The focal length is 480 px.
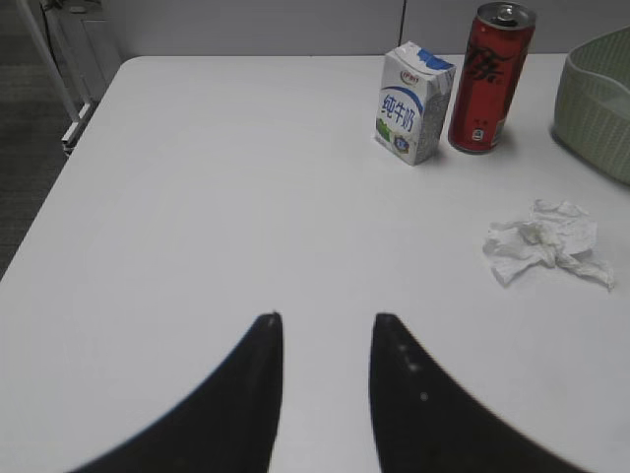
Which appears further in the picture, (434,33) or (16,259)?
(434,33)

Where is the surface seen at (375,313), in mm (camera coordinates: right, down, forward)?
(47, 74, 393)

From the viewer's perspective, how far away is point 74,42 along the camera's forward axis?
1.497 m

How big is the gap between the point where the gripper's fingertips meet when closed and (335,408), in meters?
0.241

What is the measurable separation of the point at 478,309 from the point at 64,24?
1.530 metres

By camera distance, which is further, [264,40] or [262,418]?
[264,40]

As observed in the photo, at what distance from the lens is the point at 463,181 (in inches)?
19.87

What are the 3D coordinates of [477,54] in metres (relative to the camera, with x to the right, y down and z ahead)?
(0.151, -0.158, 0.460)

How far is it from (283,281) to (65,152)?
1.430 m

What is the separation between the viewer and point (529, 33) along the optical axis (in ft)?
1.442

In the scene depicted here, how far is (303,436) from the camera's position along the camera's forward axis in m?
0.327

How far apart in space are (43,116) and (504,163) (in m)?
1.757

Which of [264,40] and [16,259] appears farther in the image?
[264,40]

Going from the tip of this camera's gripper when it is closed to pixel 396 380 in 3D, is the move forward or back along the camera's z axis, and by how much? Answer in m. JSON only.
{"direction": "back", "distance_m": 0.031}

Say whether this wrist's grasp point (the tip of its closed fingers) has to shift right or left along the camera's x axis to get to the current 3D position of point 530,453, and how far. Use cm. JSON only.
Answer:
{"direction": "right", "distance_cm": 2.6}

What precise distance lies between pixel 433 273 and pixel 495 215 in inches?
3.98

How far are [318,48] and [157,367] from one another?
485mm

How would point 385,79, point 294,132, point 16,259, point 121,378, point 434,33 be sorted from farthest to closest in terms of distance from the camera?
point 434,33, point 294,132, point 385,79, point 16,259, point 121,378

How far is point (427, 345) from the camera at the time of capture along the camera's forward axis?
14.76 inches

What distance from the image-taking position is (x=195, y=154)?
0.534 metres

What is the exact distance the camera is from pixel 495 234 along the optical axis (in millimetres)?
445

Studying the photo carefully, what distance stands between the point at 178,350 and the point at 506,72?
0.382 meters

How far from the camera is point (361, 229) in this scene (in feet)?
1.505

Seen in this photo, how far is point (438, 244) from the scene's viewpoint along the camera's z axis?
1.462 ft

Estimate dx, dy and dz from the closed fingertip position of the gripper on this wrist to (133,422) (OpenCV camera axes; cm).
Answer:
(-12.8, 10.4, 21.2)

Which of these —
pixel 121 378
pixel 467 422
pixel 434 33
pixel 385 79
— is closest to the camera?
pixel 467 422

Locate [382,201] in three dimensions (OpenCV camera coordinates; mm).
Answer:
(65, -21, 484)
